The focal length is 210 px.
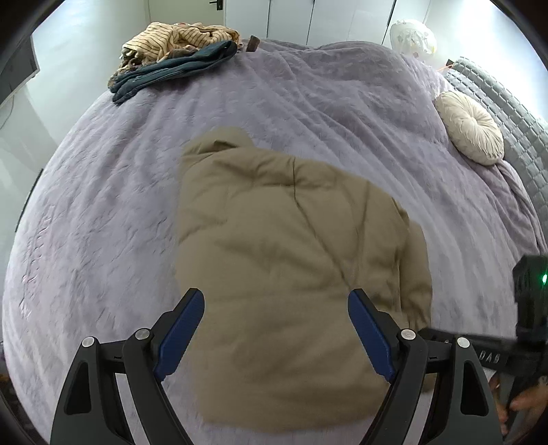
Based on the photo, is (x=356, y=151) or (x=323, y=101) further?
(x=323, y=101)

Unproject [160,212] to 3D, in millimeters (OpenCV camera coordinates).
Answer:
(-180, -34, 294)

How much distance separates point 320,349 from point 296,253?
0.268ft

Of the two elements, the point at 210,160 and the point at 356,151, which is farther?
the point at 356,151

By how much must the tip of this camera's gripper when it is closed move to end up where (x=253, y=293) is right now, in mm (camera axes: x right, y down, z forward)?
(-17, 13, 33)

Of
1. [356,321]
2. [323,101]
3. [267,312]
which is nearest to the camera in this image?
[356,321]

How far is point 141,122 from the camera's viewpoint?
0.403 metres

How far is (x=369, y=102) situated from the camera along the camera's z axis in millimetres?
499

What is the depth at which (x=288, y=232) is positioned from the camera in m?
0.182

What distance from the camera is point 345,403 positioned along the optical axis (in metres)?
0.123

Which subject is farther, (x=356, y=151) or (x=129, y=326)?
(x=356, y=151)

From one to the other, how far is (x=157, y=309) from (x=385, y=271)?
27.2 centimetres

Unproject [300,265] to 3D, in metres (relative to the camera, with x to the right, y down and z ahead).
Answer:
(0.021, 0.026, 0.173)

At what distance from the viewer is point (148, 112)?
42.4cm

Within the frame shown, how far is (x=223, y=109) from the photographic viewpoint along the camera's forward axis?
435mm

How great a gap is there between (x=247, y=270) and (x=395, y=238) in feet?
0.478

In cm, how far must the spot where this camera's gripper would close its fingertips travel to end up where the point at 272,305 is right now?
3.7

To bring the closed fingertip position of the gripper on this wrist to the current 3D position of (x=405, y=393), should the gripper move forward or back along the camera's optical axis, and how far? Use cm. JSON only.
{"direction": "back", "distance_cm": 8.8}

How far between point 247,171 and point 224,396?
21.9 cm

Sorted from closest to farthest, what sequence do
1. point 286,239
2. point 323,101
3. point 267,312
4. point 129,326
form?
point 267,312
point 286,239
point 129,326
point 323,101

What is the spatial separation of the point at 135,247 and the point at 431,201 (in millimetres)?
598

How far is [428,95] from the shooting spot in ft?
1.941

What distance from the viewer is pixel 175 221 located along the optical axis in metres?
0.290

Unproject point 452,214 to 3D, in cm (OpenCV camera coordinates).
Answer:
(43.2, -4.8, 38.2)

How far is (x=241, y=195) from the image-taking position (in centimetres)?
20.3

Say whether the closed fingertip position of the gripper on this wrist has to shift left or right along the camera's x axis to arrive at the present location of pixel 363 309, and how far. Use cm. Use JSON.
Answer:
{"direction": "right", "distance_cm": 4.4}

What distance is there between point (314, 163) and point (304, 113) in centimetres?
33.7
